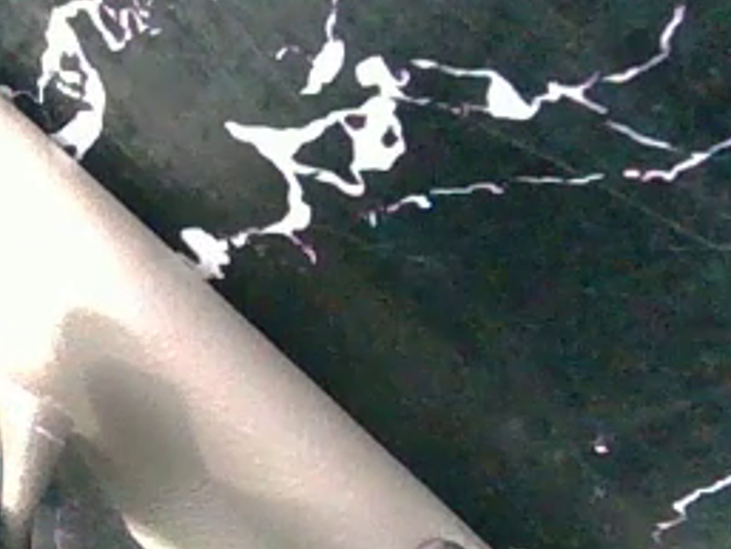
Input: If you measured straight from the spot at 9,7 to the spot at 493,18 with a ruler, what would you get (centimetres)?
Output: Around 5.3 cm, point to point.
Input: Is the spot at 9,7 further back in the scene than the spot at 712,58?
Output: Yes
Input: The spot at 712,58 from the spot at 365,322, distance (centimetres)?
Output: They're about 4.4 cm apart.
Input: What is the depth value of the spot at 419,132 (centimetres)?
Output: I'd estimate 10.9 cm.
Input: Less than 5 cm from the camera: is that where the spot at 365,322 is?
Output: No
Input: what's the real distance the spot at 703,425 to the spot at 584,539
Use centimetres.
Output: roughly 2.1 cm
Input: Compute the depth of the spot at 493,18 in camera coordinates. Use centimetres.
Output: 10.0 cm, roughly.
